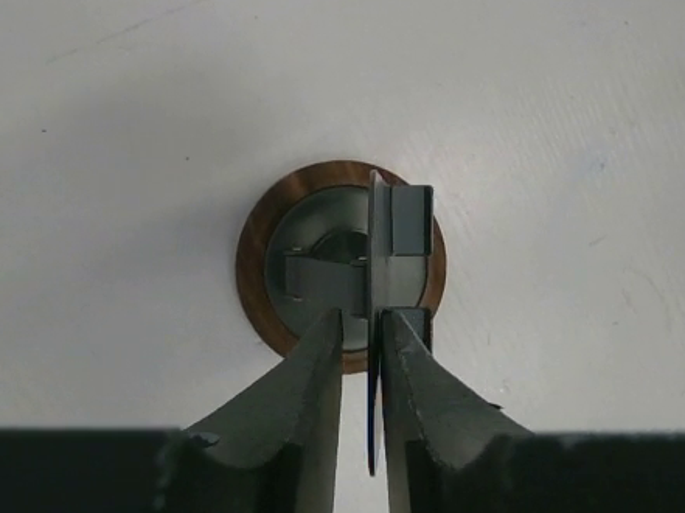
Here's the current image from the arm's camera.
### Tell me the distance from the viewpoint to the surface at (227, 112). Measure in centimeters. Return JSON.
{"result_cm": 25.8}

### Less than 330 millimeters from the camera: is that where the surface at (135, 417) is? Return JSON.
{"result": true}

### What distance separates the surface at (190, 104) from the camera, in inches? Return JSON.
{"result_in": 10.0}

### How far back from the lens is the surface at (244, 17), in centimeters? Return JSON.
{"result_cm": 25.8}

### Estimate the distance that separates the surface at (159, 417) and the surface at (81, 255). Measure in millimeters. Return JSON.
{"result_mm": 74}

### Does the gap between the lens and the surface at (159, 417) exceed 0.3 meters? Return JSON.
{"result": false}

